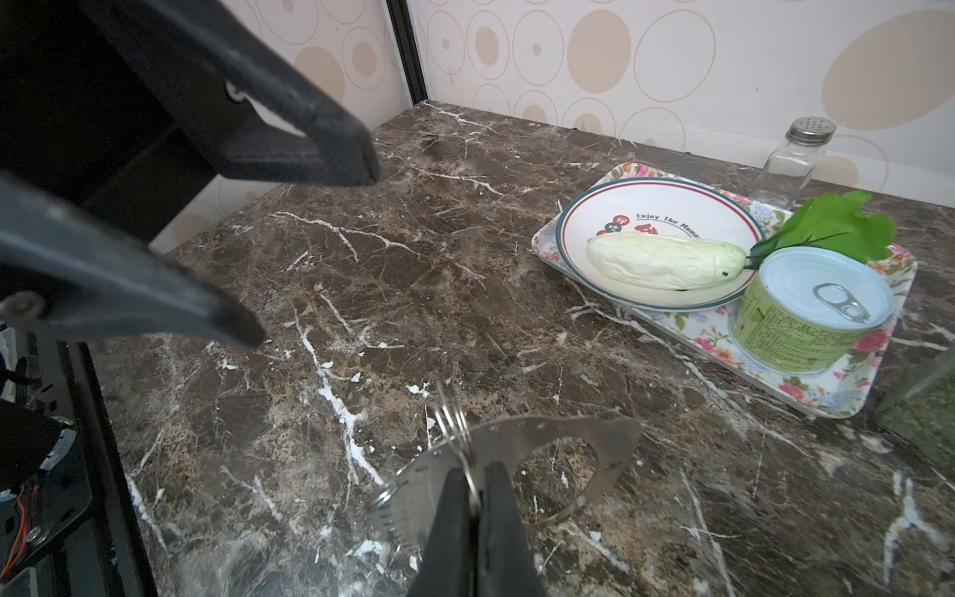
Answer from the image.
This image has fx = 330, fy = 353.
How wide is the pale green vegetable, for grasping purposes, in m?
0.046 meters, roughly.
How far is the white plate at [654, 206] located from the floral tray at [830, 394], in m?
My estimate is 0.232 meters.
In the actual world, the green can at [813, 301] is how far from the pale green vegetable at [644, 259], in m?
Just about 0.115 meters.
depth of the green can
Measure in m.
0.235 meters or so.
